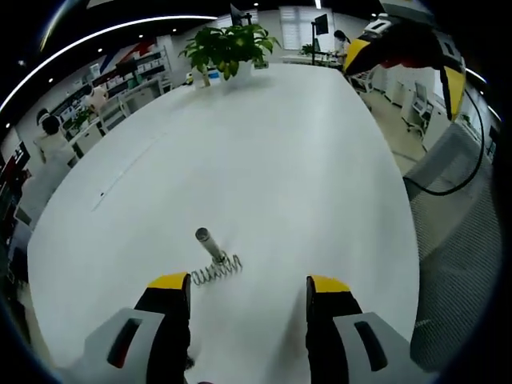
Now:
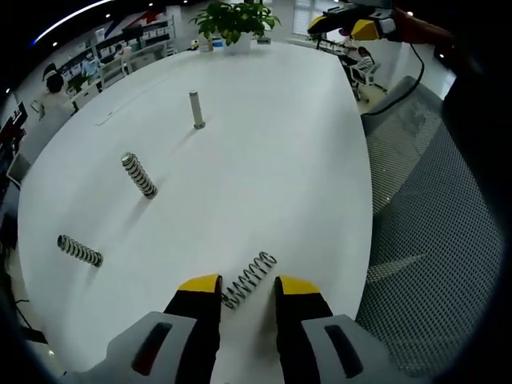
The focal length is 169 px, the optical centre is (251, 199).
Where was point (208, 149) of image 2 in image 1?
[243, 308]
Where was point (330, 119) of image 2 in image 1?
[380, 206]
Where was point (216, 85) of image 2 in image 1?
[225, 154]
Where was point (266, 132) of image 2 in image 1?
[314, 266]
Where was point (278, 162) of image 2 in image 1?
hidden
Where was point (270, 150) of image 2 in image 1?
hidden
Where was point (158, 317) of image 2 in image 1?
on the gripper
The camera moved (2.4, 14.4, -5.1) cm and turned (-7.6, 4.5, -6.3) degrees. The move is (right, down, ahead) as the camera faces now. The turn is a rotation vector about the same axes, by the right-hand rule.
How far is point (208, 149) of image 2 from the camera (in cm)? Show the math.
In image 1: (243, 308)
Lens distortion: too large to triangulate
Estimated depth ≈ 19.9 cm
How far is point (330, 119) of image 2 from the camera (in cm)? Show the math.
In image 1: (380, 206)
Lens distortion: too large to triangulate
Estimated depth ≈ 25.1 cm
